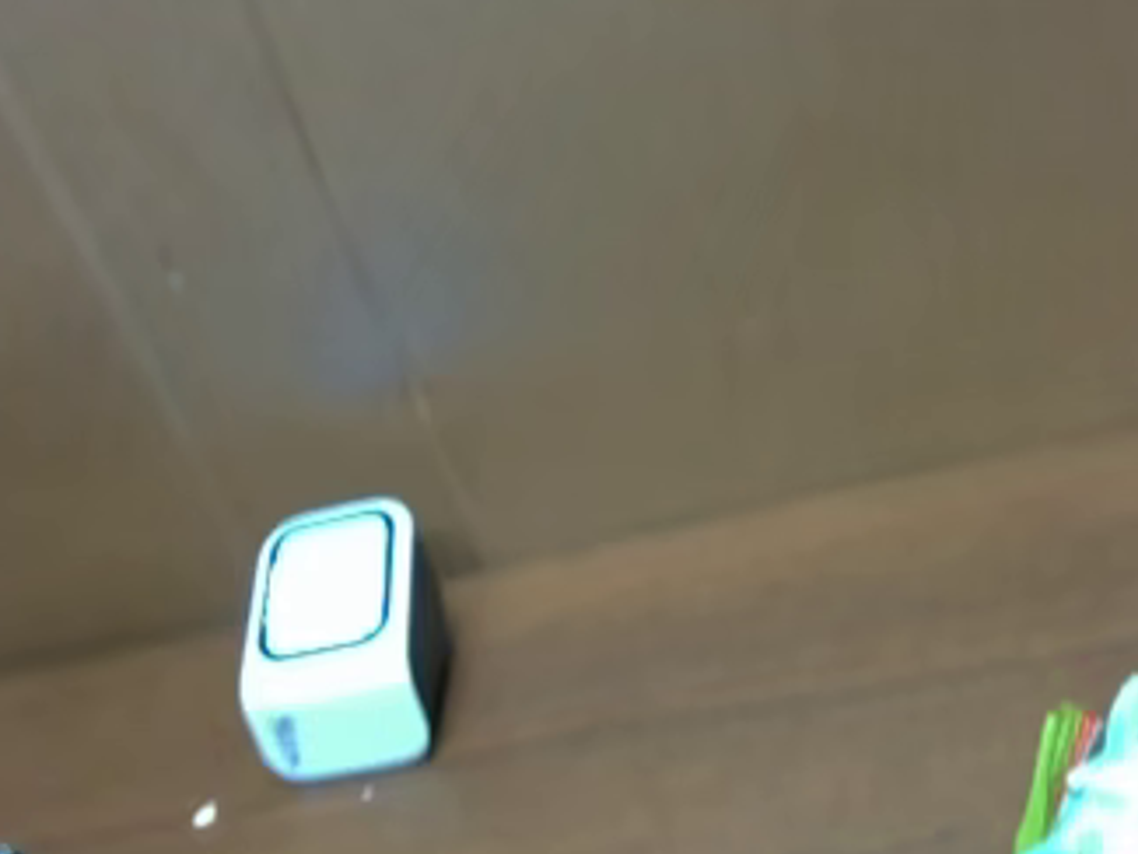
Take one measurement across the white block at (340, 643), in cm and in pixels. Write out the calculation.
Physical span ≈ 14.0 cm
Endpoints: (320, 513), (360, 773)
Apparent span = √((360 - 320)² + (773 - 513)²) = 263 px
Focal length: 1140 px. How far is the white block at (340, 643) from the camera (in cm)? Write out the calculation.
Distance from the camera = focal length × physical span / apparent span = 1140 × 14.0 / 263 = 60.7 cm
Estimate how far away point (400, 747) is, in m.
0.56
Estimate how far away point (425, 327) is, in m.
0.62
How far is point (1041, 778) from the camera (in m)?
0.44
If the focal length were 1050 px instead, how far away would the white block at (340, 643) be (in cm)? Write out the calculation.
Distance from the camera = focal length × physical span / apparent span = 1050 × 14.0 / 263 = 55.9 cm
